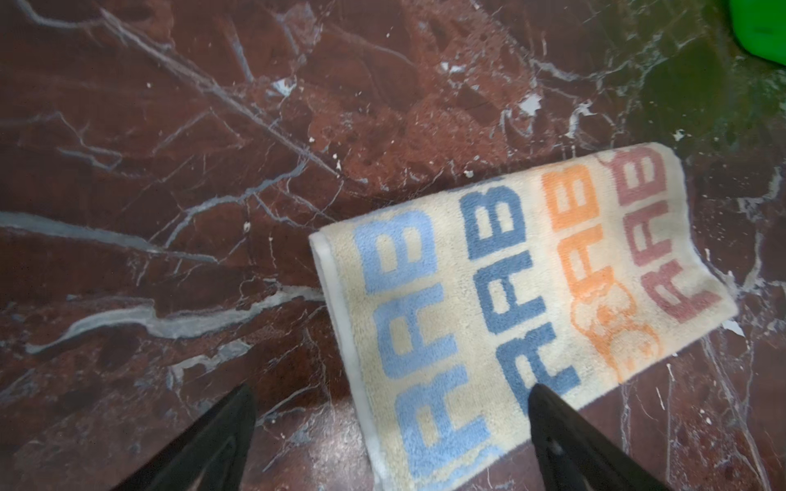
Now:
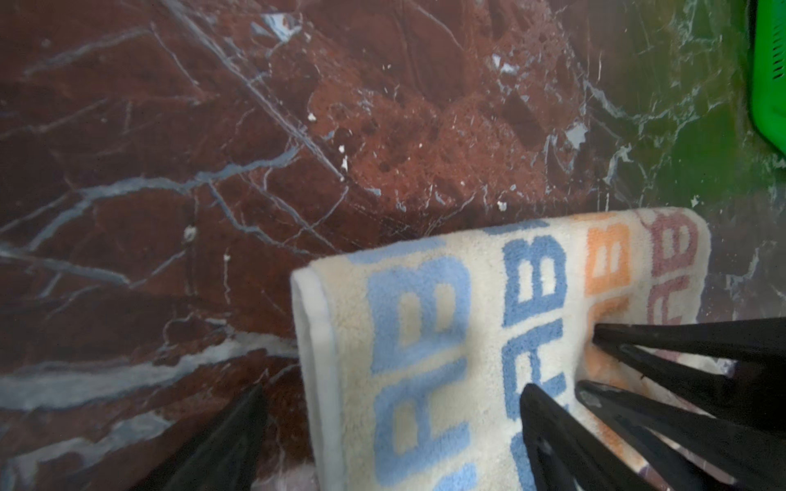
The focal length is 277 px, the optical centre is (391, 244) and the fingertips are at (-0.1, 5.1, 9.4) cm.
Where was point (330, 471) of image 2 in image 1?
[349, 362]
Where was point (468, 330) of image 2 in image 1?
[438, 262]
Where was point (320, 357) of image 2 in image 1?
[332, 280]
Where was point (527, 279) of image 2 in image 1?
[484, 220]
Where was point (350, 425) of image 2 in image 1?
[357, 328]
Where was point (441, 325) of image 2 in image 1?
[413, 257]
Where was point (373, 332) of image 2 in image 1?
[361, 260]
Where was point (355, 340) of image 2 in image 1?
[349, 265]
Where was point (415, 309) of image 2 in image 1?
[389, 245]
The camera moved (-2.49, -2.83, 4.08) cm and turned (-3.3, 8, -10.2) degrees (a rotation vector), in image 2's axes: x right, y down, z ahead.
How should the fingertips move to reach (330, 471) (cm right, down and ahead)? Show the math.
In image 1: (349, 362)
Lens distortion: small
Without the rotation = (349, 362) rotated by (3.3, -8, 10.2) degrees = (290, 335)
Shift in y = 335 - 471 = -136 px
Pixels from centre = 335 - 244 = 91 px
Depth = (focal length × move down - pixels from centre × move ahead) / shift = (277 × (-2.83) - 91 × 4.08) / (-136) = (-783.91 - 371.28) / (-136) = -1155.19 / (-136) = 8.5 cm
Right of the camera ≈ -1.9 cm
Down from the camera ≈ 6.6 cm
From the fingertips = (right, down, depth) - fingertips = (-1.9, 6.6, 8.5) - (-0.1, 5.1, 9.4) = (-1.8, 1.5, -0.9) cm
Would the fingertips close on that exact spot? yes
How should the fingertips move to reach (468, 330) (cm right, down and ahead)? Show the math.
In image 1: (438, 262)
Lens distortion: small
Without the rotation = (438, 262) rotated by (3.3, -8, 10.2) degrees = (397, 250)
Shift in y = 250 - 330 = -80 px
Pixels from centre = 250 - 244 = 6 px
Depth = (focal length × move down - pixels from centre × move ahead) / shift = (277 × (-2.83) - 6 × 4.08) / (-80) = (-783.91 - 24.48) / (-80) = -808.39 / (-80) = 10.1 cm
Right of the camera = (x - centre x) × depth / focal length = (468 - 391) × 10.1 / 277 = 2.8 cm
Down from the camera = (y - centre y) × depth / focal length = (330 - 244) × 10.1 / 277 = 3.1 cm
From the fingertips = (right, down, depth) - fingertips = (2.8, 3.1, 10.1) - (-0.1, 5.1, 9.4) = (2.9, -2.0, 0.7) cm
Would the fingertips close on that exact spot? no
